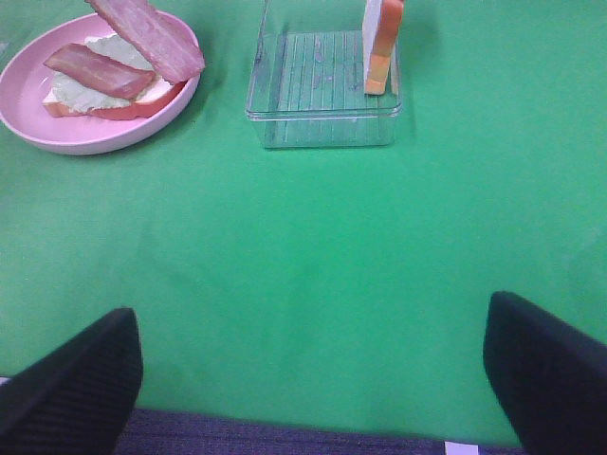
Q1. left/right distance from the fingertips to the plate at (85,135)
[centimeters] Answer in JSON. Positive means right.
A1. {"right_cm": -20.1}

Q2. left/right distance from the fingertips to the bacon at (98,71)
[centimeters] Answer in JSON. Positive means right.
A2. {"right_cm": -19.0}

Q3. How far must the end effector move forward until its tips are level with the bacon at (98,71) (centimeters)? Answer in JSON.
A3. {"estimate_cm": 38.2}

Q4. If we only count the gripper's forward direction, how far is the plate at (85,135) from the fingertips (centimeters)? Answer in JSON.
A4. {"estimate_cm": 35.7}

